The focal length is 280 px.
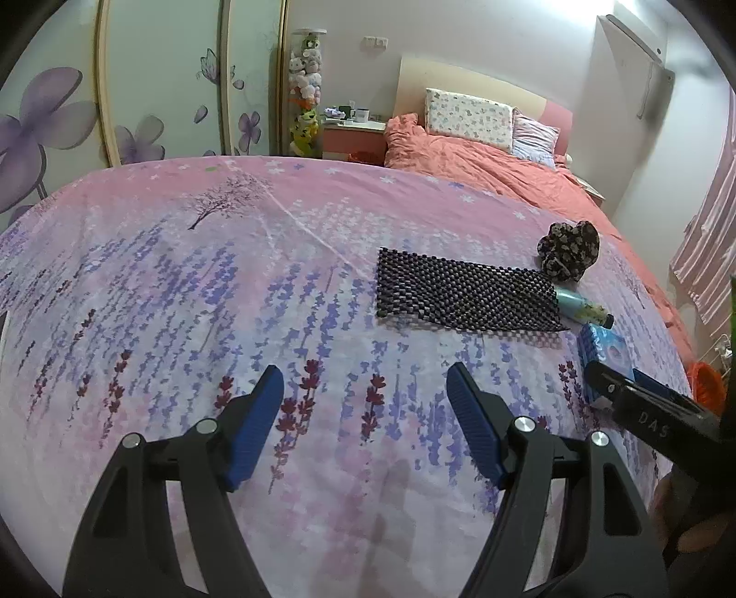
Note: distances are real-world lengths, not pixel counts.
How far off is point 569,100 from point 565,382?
8.718ft

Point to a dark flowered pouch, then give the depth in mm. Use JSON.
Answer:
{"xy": [571, 251], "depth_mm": 214}

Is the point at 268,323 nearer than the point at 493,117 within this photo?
Yes

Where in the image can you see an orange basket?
(706,387)

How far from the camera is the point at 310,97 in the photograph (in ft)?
5.174

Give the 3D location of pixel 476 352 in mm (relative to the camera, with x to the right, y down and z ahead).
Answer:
(74, 35, 177)

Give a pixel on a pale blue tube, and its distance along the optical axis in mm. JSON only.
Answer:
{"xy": [582, 308], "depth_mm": 196}

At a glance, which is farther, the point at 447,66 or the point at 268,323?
the point at 447,66

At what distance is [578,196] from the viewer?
1.342 m

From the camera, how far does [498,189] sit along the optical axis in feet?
3.591

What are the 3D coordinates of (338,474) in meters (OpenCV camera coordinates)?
(-0.014, 0.084, 0.117)

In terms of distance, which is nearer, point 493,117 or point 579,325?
point 579,325

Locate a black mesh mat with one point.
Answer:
(465,297)

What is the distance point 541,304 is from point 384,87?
2.118 m

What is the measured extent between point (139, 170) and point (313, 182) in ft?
1.197

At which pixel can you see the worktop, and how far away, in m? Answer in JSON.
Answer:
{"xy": [193, 285], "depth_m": 0.185}

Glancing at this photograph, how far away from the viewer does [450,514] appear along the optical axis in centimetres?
10.5

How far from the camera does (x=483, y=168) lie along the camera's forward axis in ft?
4.253

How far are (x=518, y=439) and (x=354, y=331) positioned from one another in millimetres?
124

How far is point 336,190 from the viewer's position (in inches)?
12.13

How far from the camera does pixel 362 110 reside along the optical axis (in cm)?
170.6

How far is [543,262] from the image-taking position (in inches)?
9.20

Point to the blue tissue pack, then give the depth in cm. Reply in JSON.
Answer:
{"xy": [603, 352], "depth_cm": 15.9}
